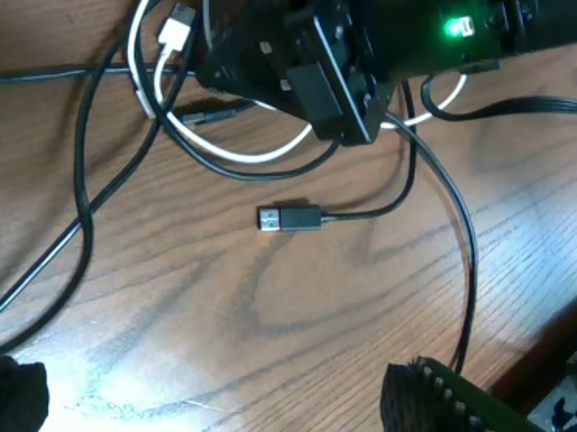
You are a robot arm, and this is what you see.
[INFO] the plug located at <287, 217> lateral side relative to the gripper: Right.
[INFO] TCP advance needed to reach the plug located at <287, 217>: 201 mm.
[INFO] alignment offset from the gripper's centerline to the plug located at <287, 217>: Right by 42 mm / down by 67 mm.
